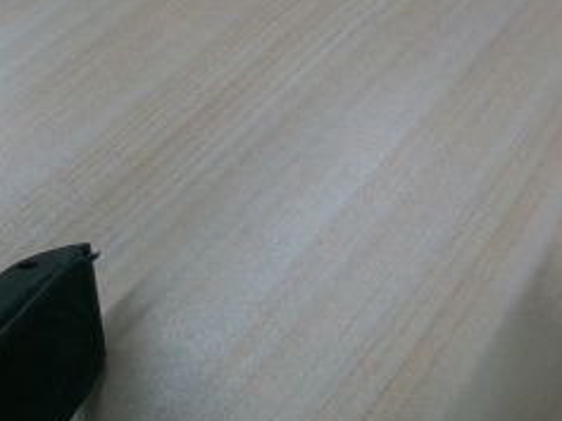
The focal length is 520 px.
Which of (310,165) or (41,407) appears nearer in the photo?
(41,407)

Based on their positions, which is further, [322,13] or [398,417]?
[322,13]

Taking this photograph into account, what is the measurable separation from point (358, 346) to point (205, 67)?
0.081 m

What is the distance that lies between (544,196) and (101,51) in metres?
0.117

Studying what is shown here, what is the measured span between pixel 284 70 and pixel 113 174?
1.99 inches

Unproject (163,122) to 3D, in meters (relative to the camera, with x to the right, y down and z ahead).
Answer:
(-0.028, -0.021, 0.128)

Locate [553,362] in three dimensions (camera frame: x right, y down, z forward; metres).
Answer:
(0.053, 0.029, 0.096)

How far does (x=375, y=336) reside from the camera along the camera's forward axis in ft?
0.327

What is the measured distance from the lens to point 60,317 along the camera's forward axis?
0.240 feet

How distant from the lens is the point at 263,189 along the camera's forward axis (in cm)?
11.8

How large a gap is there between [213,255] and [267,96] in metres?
0.045

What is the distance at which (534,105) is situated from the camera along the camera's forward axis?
0.127m

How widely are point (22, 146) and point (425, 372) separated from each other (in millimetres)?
104

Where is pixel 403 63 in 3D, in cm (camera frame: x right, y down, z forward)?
(3.2, -3.9, 13.5)

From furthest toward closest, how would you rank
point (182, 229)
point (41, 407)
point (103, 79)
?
point (103, 79), point (182, 229), point (41, 407)

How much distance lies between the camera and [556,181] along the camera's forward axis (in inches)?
4.55

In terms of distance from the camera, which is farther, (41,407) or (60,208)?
(60,208)

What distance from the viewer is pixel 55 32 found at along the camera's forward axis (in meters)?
0.145

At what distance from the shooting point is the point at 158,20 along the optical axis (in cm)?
14.6

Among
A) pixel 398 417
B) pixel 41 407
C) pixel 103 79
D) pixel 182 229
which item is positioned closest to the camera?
pixel 41 407

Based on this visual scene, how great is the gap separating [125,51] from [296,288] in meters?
0.081

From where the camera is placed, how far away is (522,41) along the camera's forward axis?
0.138 metres

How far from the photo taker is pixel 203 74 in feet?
0.444
